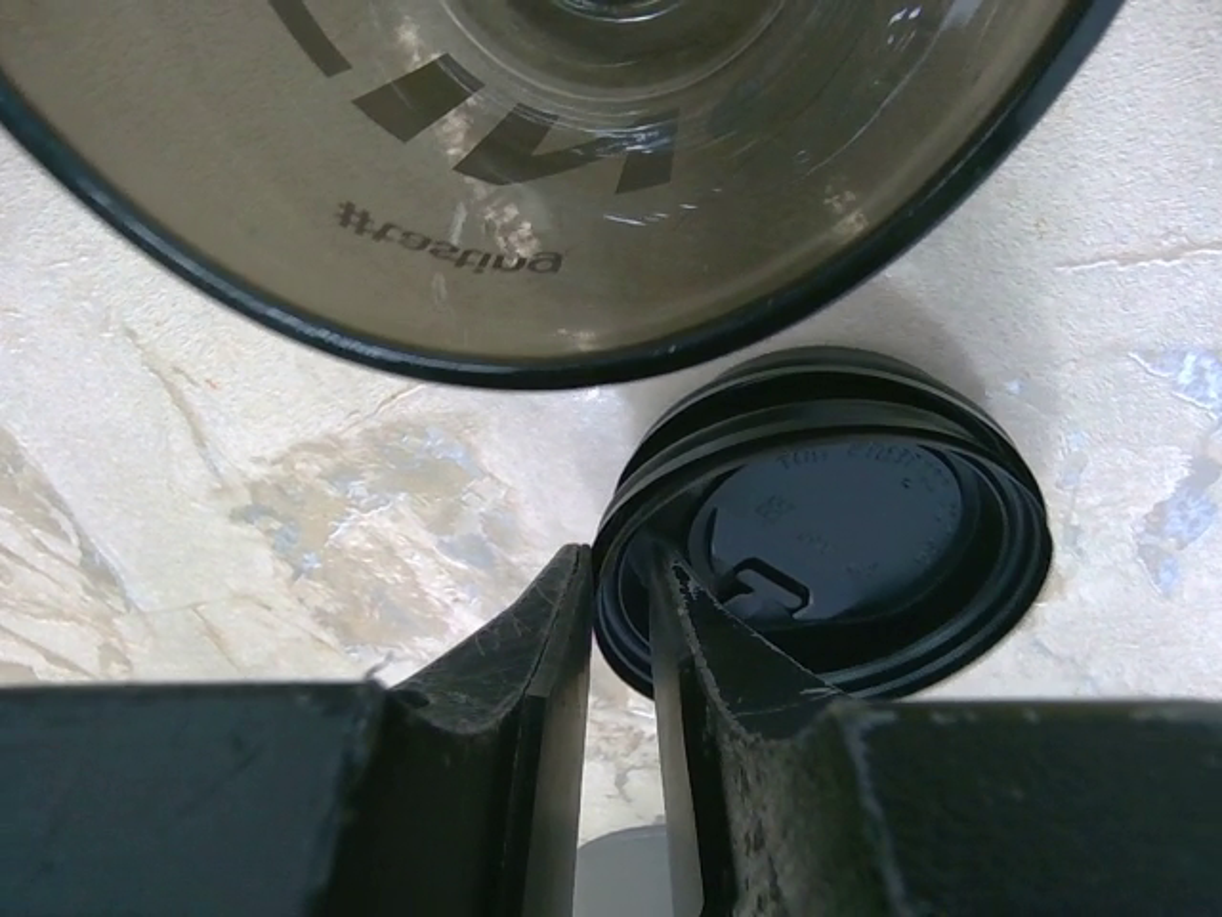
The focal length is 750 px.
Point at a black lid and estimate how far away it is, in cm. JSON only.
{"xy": [846, 501], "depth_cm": 16.4}
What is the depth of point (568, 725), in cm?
9.1
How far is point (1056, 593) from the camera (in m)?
0.193
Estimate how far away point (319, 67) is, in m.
0.086
